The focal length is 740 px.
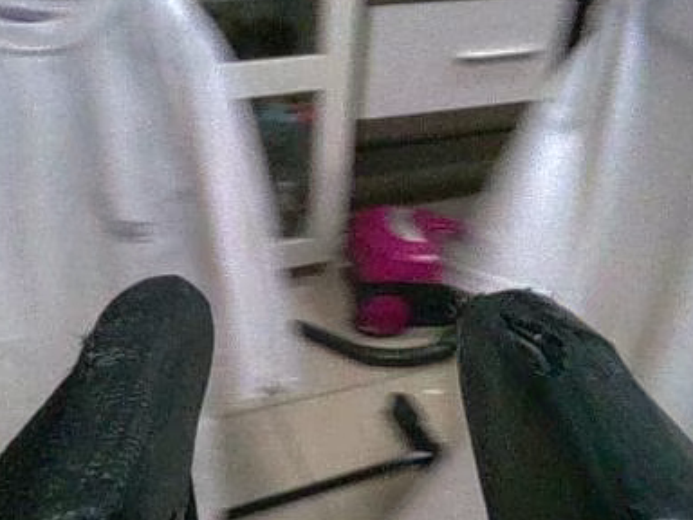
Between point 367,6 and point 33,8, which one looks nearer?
point 33,8

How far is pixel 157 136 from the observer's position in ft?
1.641

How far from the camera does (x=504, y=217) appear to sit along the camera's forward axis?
43.7 centimetres

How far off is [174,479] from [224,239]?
446 millimetres

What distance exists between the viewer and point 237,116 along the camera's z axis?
487 millimetres

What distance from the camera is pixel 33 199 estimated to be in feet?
1.802

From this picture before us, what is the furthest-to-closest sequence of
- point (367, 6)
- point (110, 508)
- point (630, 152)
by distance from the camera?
point (367, 6)
point (630, 152)
point (110, 508)

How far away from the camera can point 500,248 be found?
433mm

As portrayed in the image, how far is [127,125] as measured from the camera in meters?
0.504

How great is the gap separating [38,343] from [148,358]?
60.5 centimetres

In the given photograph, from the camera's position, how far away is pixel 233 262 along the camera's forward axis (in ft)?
1.692

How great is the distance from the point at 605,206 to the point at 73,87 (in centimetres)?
35.6

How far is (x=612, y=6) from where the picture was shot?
0.400 metres

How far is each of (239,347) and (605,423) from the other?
48.7cm

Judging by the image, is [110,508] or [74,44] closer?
[110,508]

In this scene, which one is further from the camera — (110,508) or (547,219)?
(547,219)

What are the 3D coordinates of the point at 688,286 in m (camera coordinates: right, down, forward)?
(0.175, 0.014, 0.396)

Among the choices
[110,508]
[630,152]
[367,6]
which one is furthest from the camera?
[367,6]

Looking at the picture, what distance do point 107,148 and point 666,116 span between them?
358 mm

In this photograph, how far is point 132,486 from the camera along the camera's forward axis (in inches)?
2.45

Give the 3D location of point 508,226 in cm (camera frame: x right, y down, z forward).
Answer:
(9.2, -1.9, 43.4)

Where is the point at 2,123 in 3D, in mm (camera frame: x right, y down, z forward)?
(-255, -101, 520)

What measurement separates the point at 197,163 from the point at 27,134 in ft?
0.456
